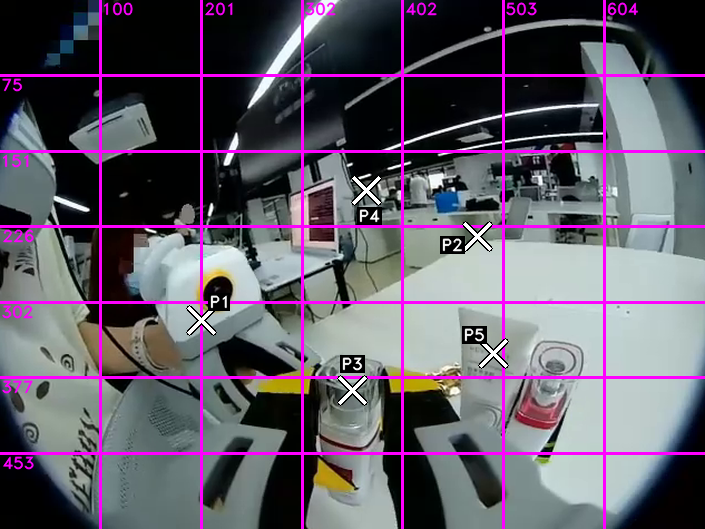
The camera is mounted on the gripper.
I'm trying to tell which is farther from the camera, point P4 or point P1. Out of point P4 and point P1, the one further from the camera is point P4.
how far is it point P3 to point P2 A string stretched from point P3 to point P2 would measure 304 centimeters.
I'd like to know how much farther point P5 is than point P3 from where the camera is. Measured from the camera, point P5 sits behind point P3 by 4 centimeters.
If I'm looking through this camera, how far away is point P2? Point P2 appears at a camera distance of 267 centimeters.
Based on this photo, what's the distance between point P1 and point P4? The actual distance between point P1 and point P4 is close to 529 centimeters.
